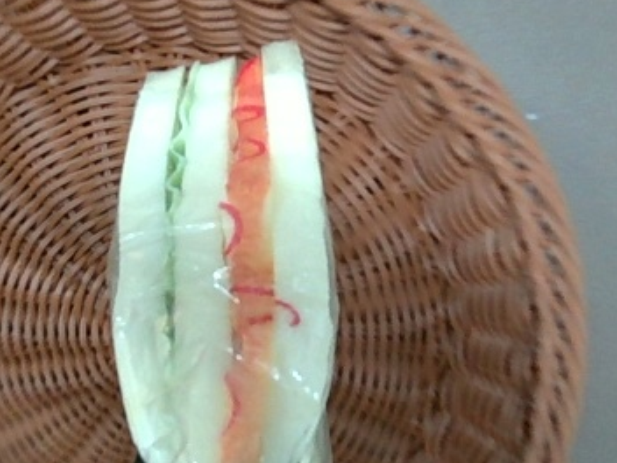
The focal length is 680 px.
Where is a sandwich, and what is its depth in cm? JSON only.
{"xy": [226, 344], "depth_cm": 14.5}
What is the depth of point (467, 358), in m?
0.261
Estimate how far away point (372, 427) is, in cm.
27.6
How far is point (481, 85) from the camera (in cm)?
21.1
